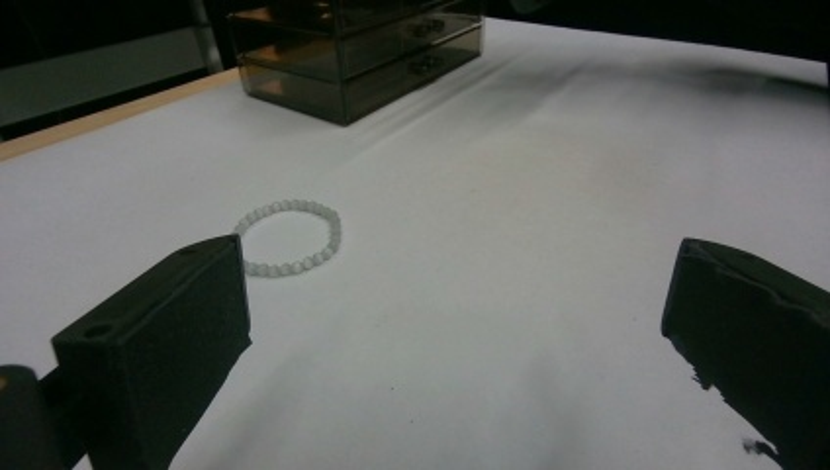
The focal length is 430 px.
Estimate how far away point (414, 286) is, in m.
0.206
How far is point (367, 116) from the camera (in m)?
0.362
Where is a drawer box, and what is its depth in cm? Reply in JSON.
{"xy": [357, 47], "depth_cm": 32.7}
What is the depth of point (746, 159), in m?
0.298
